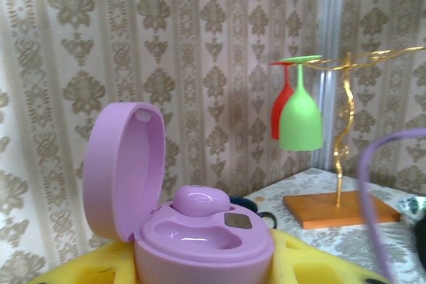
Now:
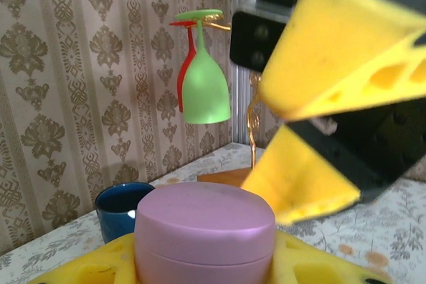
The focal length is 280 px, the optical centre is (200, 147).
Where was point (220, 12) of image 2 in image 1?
[320, 57]
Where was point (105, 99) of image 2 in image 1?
[210, 125]
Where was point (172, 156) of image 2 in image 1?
[257, 177]
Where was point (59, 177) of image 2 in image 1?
[171, 187]
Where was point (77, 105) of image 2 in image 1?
[189, 129]
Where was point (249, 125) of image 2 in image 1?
[336, 154]
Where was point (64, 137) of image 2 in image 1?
[178, 154]
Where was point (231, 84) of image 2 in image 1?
hidden
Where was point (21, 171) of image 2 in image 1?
hidden
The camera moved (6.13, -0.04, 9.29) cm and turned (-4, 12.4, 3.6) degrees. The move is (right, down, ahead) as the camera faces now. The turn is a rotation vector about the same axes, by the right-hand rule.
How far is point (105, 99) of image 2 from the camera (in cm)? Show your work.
Same point in image 1: (210, 125)
Lens distortion: small
Corrected for the turn = (210, 125) rotated by (4, -12.4, -3.6) degrees = (147, 106)
Parallax in x = 147 − 105 = 42 px
Pixels from centre = 147 − 200 = -53 px
Depth = (focal length × move right − pixels from centre × move ahead) ÷ parallax = (280 × 6.13 − (-53) × 9.29) ÷ 42 = (1716.4 − (-492.37)) ÷ 42 = 2208.77 ÷ 42 = 52.6 cm
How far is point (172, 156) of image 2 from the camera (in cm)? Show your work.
Same point in image 1: (257, 177)
Lens distortion: small
Corrected for the turn = (257, 177) rotated by (4, -12.4, -3.6) degrees = (197, 155)
Parallax in x = 197 − 172 = 25 px
Pixels from centre = 197 − 200 = -3 px
Depth = (focal length × move right − pixels from centre × move ahead) ÷ parallax = (280 × 6.13 − (-3) × 9.29) ÷ 25 = (1716.4 − (-27.87)) ÷ 25 = 1744.27 ÷ 25 = 69.8 cm
